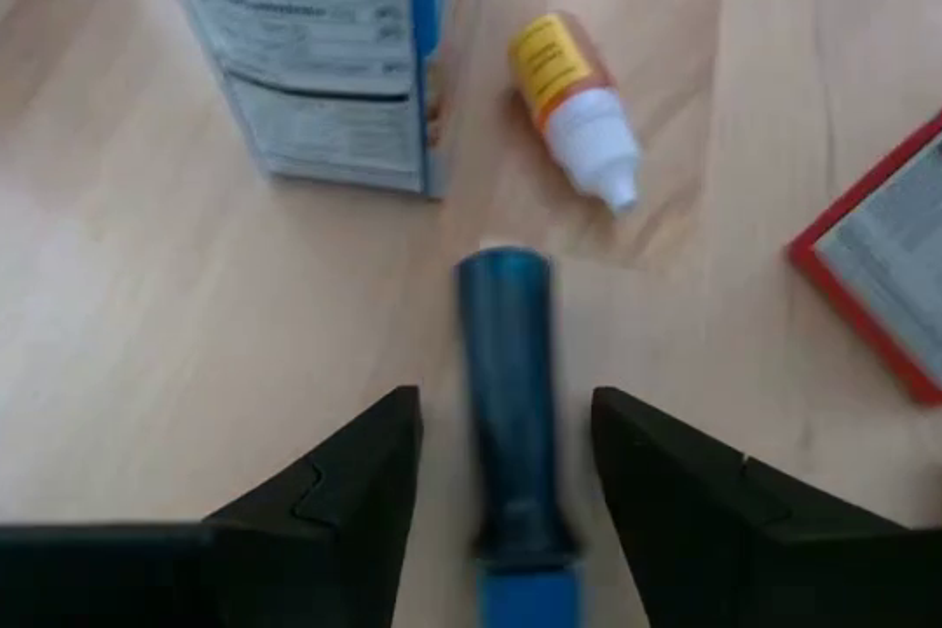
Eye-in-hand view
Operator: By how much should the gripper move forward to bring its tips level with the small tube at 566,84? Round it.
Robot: 1in
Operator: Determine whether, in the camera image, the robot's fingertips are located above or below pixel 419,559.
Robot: above
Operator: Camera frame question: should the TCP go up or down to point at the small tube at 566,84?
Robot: up
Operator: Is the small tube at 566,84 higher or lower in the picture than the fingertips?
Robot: higher
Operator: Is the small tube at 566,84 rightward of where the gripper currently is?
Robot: yes
